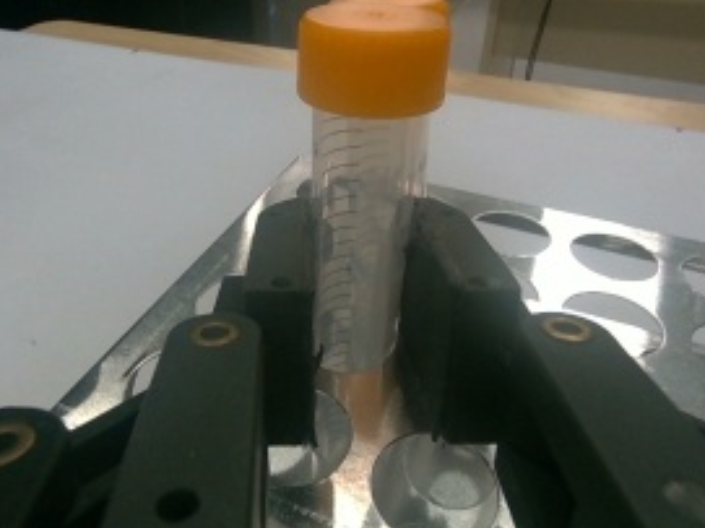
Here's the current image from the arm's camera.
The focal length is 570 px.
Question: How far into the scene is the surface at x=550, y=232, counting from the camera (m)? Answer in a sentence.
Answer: The camera is separated from the surface at x=550, y=232 by 0.132 metres.

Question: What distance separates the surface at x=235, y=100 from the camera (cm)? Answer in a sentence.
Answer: The depth of the surface at x=235, y=100 is 37.7 centimetres.

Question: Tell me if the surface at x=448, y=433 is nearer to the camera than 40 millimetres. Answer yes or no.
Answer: no

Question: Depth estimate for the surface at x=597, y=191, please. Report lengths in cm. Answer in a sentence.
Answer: From the viewpoint of this photo, the surface at x=597, y=191 is 29.5 centimetres away.

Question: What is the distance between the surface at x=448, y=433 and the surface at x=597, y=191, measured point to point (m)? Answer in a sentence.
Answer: The estimated distance from the surface at x=597, y=191 to the surface at x=448, y=433 is 0.246 metres.

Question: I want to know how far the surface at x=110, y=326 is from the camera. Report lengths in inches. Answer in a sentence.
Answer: The surface at x=110, y=326 sits 8.3 inches from the camera.

